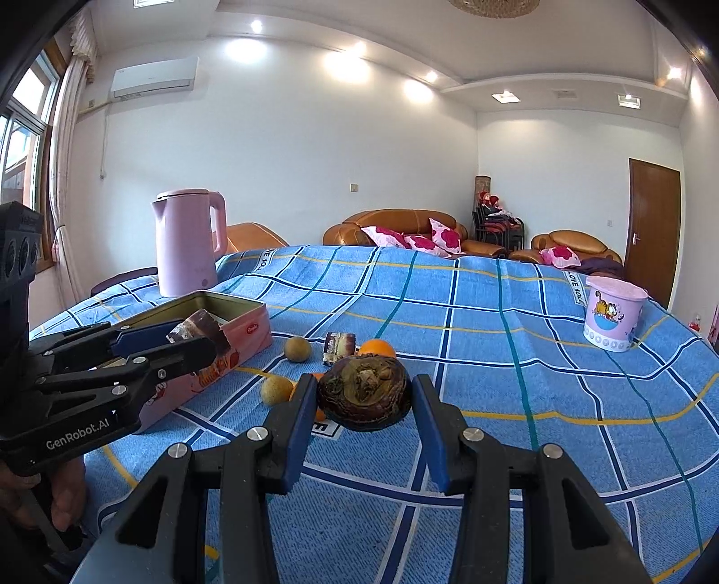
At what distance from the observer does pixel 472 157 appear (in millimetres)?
3812

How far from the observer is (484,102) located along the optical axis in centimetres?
312.6

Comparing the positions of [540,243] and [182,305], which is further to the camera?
[540,243]

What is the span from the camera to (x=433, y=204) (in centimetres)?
353.1

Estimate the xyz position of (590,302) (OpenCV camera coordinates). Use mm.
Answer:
(321, -10, 292)

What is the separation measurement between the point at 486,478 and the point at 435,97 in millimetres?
4439

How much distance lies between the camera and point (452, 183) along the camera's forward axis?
11.969ft

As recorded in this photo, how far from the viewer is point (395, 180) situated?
306.5 centimetres

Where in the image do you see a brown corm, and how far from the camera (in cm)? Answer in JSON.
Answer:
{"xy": [364, 393], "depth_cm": 10.9}

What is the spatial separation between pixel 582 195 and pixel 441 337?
421.6cm

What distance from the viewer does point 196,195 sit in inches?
17.34

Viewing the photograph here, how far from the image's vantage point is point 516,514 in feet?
0.341

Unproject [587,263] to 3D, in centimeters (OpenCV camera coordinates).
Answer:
(265.4, -54.3, 242.2)

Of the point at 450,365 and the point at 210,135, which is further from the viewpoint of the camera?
the point at 210,135

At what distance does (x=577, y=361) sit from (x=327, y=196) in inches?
108.11

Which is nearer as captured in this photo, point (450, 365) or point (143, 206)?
point (450, 365)

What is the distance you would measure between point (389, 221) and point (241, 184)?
5.073 ft

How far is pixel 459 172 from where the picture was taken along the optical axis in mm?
3699
